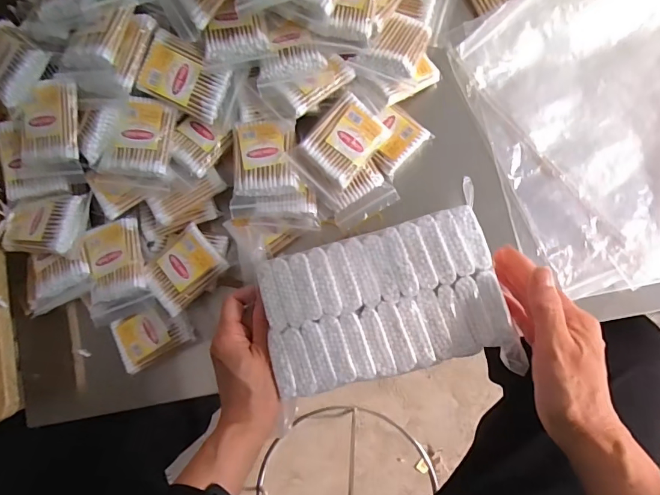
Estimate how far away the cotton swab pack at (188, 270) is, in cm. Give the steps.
Edge pixels: (155, 297), (212, 244)
True span ≈ 7.4 cm
Apparent span = √((212 - 155)² + (297 - 244)²) = 78 px
Focal length ≈ 430 px
Depth = focal length × true span / apparent span = 430 × 7.4 / 78 = 40.8 cm
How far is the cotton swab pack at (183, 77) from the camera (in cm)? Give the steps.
Edge pixels: (145, 56), (225, 97)
True span ≈ 8.3 cm
Apparent span = √((225 - 145)² + (97 - 56)²) = 90 px
Depth = focal length × true span / apparent span = 430 × 8.3 / 90 = 39.7 cm
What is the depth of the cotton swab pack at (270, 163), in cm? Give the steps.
Edge pixels: (266, 122), (266, 196)
True span ≈ 6.9 cm
Apparent span = 196 - 122 = 74 px
Depth = focal length × true span / apparent span = 430 × 6.9 / 74 = 40.1 cm
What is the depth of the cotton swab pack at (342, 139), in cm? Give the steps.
Edge pixels: (363, 103), (307, 169)
True span ≈ 8.1 cm
Apparent span = √((363 - 307)² + (169 - 103)²) = 87 px
Depth = focal length × true span / apparent span = 430 × 8.1 / 87 = 40.0 cm
